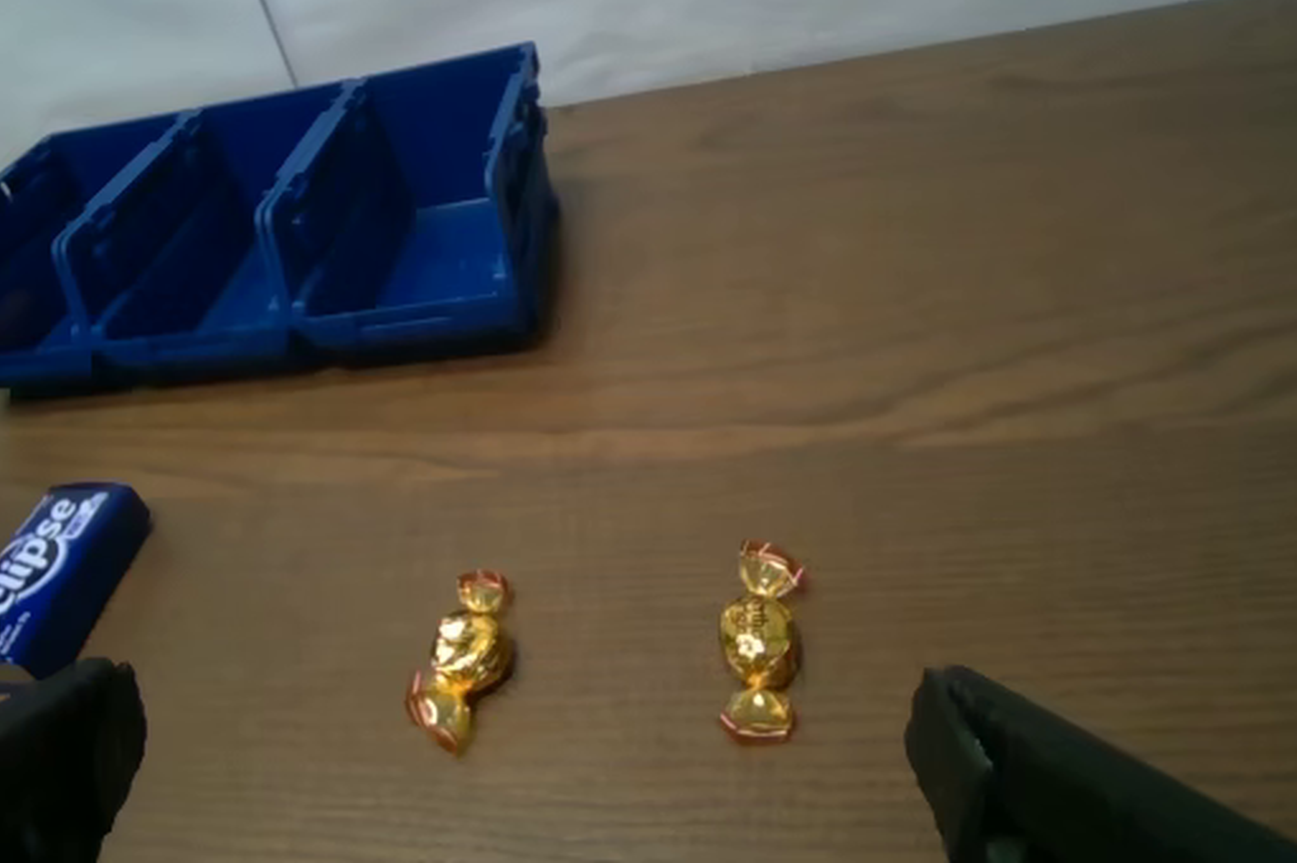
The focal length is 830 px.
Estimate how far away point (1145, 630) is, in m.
0.217
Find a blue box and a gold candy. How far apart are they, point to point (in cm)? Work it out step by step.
Blue box: pixel (39, 597), depth ≈ 28.0 cm
Gold candy: pixel (473, 651), depth ≈ 24.2 cm
Offset across the image ≈ 15.0 cm
Depth offset = 28.0 − 24.2 = 3.8 cm
Distance = √(offset across the image² + depth offset²) = √(15.0² + 3.8²) = 15.5 cm
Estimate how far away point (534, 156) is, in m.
0.393
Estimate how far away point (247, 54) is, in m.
0.565
